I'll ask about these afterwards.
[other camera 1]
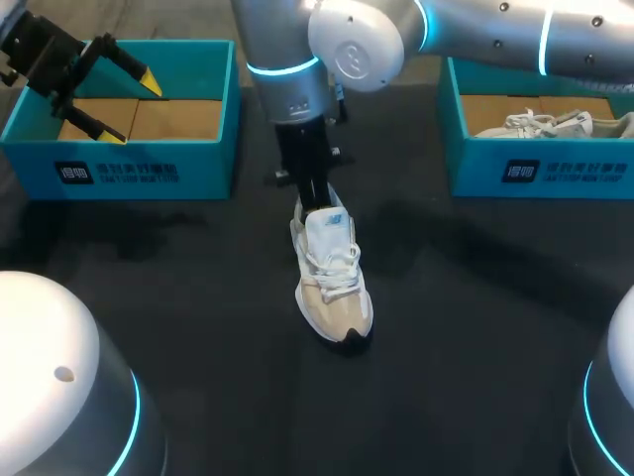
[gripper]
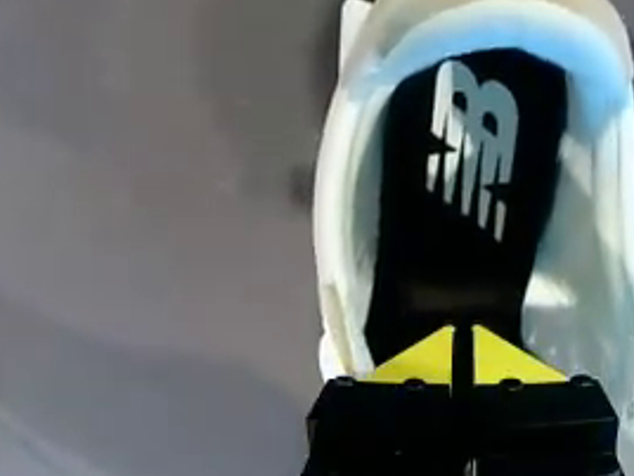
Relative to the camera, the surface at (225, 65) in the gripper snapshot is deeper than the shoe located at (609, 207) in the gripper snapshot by 88 millimetres.
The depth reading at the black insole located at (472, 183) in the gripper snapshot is 156 millimetres.
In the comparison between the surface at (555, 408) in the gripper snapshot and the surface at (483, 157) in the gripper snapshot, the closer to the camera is the surface at (555, 408) in the gripper snapshot.
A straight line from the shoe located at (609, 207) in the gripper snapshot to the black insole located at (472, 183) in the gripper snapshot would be 53 millimetres long.
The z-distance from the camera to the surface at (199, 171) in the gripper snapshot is 217 millimetres.
